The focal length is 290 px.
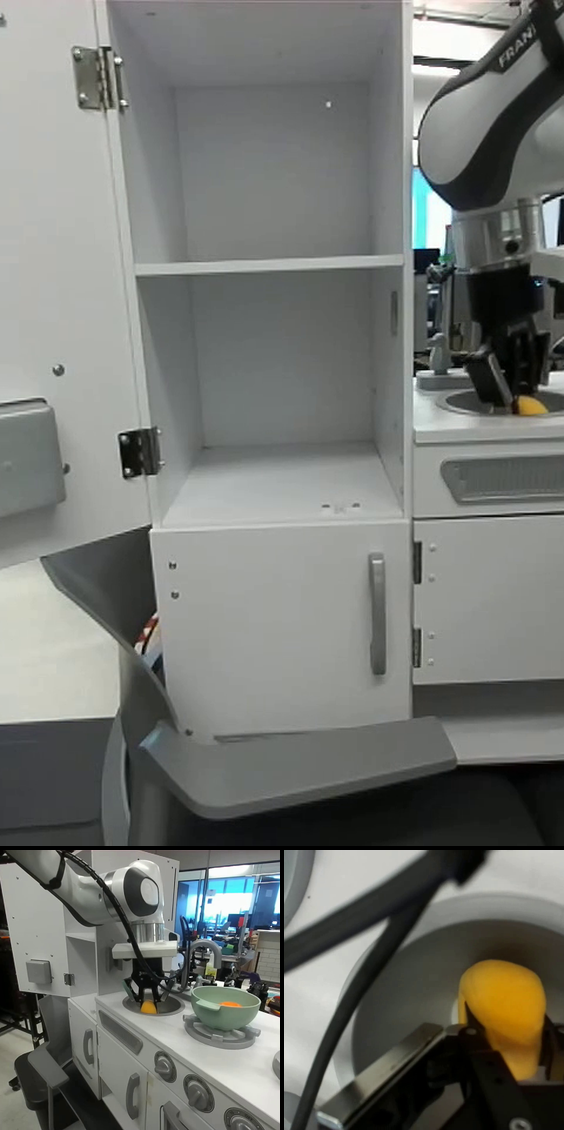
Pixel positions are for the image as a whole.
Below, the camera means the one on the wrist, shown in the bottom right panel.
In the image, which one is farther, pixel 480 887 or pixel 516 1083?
pixel 480 887

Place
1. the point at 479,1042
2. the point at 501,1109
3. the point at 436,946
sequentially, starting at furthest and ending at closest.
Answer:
the point at 436,946
the point at 479,1042
the point at 501,1109

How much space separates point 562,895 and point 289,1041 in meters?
0.157

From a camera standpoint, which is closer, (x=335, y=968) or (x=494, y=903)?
(x=494, y=903)

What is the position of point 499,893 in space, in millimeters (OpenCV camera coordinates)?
(33, -43, 124)

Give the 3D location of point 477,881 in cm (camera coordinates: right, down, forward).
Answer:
(2.4, -4.8, 12.5)

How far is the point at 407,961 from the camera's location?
14.3 cm

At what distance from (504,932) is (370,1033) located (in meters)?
0.086

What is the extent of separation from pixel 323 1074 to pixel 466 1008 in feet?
0.295

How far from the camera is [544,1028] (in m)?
0.130

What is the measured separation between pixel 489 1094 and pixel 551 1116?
0.020m

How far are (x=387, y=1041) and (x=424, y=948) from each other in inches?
2.13

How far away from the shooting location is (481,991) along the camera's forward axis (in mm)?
130

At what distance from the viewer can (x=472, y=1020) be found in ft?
0.443

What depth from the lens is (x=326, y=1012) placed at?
0.513 ft

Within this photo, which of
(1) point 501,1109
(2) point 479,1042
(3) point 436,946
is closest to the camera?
(1) point 501,1109

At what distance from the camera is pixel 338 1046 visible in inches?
6.17

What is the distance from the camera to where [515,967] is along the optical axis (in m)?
0.130

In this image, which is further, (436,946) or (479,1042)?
(436,946)

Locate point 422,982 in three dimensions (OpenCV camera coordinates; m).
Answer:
(-0.001, -0.004, 0.147)

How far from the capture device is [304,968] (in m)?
0.152

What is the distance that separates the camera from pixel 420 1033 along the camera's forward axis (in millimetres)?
121

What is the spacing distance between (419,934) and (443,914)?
1.5 cm
